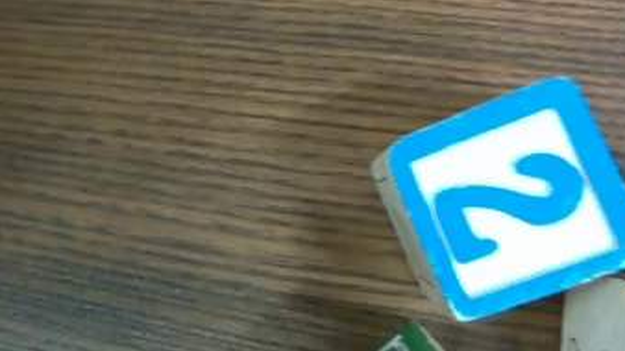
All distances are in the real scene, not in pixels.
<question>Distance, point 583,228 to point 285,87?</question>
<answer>Around 6.1 cm</answer>
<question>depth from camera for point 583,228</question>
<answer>Around 9.5 cm</answer>
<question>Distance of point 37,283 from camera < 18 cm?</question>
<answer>Yes</answer>
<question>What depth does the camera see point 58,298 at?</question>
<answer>Around 12.6 cm</answer>
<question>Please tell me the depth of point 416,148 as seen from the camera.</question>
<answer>Around 9.6 cm</answer>
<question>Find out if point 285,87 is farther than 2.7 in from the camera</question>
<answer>Yes</answer>
